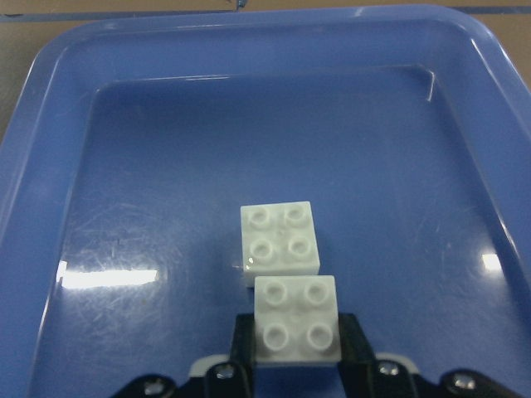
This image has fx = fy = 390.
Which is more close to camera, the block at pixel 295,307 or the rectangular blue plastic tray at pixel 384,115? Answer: block
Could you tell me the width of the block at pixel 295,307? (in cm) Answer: 3.1
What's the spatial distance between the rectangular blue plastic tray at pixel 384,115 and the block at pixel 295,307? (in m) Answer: 0.138
